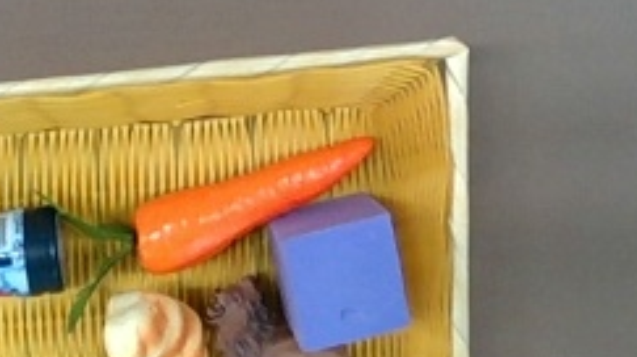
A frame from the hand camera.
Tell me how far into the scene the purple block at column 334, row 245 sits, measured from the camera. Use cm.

~52.1 centimetres.

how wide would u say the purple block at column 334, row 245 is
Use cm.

~6.3 centimetres.

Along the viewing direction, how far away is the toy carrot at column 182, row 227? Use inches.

~21.5 inches.

